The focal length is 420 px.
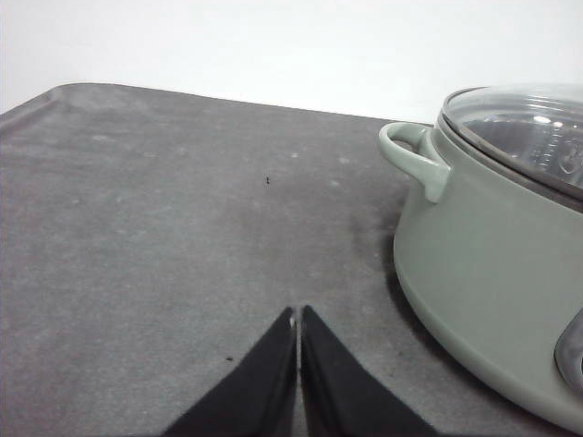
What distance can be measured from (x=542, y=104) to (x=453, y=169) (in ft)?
0.578

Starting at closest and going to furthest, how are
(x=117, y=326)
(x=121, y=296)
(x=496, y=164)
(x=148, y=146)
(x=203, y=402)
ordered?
(x=203, y=402)
(x=496, y=164)
(x=117, y=326)
(x=121, y=296)
(x=148, y=146)

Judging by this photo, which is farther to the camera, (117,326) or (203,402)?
(117,326)

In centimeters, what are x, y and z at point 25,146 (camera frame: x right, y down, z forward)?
(-29.9, -8.1, 48.2)

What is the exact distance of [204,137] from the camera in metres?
0.571

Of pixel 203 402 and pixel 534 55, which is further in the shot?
pixel 534 55

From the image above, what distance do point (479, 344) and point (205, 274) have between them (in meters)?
0.198

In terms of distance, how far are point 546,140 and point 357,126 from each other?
0.361 meters

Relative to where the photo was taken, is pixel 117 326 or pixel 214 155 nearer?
pixel 117 326

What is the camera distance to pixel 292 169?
1.681ft

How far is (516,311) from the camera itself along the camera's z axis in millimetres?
214

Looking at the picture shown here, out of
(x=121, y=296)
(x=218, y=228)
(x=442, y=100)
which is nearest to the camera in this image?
(x=121, y=296)

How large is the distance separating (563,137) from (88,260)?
401mm

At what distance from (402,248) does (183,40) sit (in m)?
0.546

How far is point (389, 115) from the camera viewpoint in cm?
73.9

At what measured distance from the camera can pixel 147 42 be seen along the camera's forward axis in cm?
68.0

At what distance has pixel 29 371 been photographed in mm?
241

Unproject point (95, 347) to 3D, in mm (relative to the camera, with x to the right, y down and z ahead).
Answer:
(-119, 79, 260)

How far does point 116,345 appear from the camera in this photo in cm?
26.3

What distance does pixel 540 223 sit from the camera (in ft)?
0.641

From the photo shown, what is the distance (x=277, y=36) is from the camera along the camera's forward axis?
67.1cm

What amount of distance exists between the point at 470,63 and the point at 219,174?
1.574 feet

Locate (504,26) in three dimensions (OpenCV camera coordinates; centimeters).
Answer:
(33.8, -30.5, 65.8)
